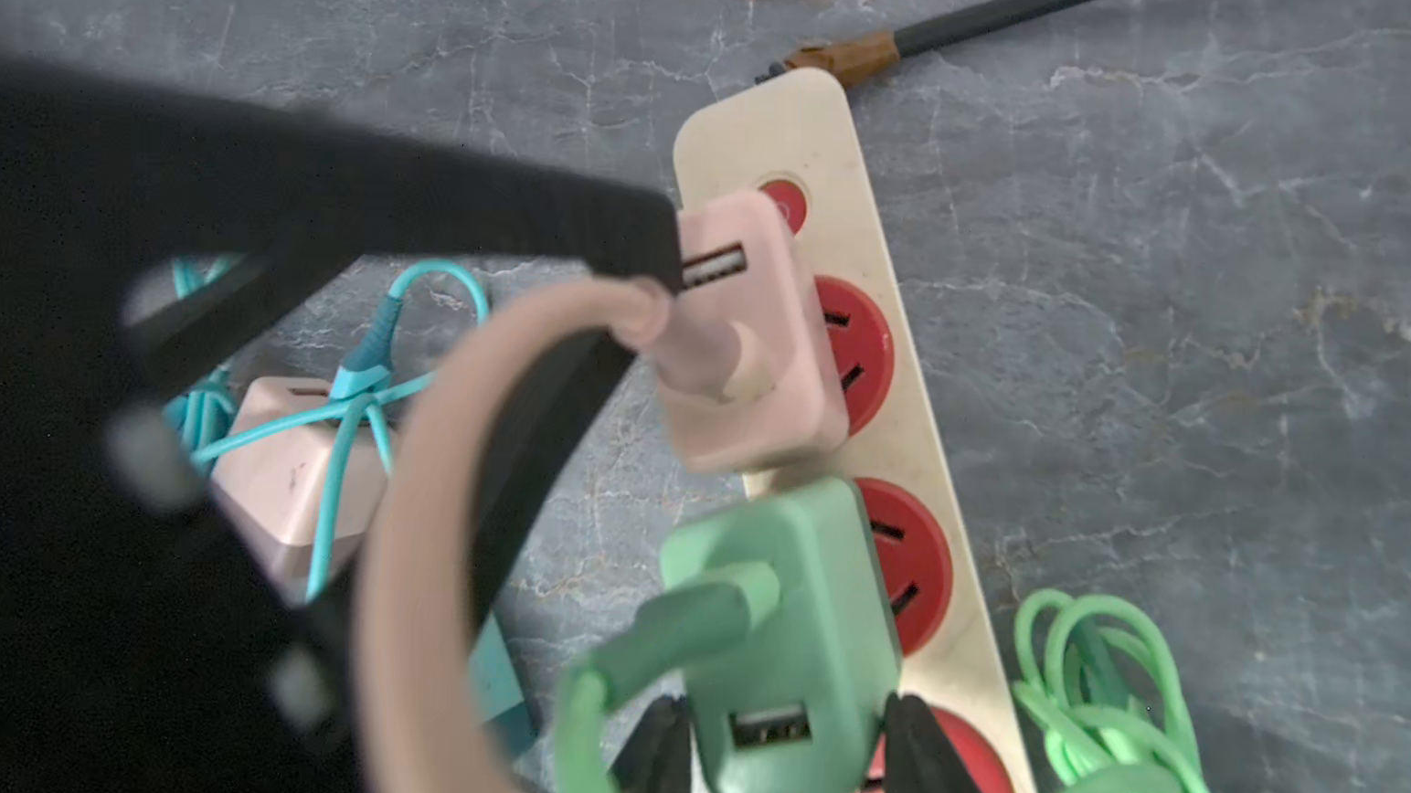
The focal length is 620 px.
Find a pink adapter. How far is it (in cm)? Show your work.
Location: (776, 417)
Edges: (704, 208), (769, 467)
Size in the image = √((769 − 704)² + (467 − 208)²) = 267 px
Real size ≈ 4.0 cm
Distance from the camera = focal length × real size / size in the image = 620 × 4.0 / 267 = 9.3 cm
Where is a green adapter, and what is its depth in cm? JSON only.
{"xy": [788, 700], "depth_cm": 8.6}
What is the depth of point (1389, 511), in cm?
13.5
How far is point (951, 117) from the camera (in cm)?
16.9
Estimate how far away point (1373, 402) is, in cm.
13.8
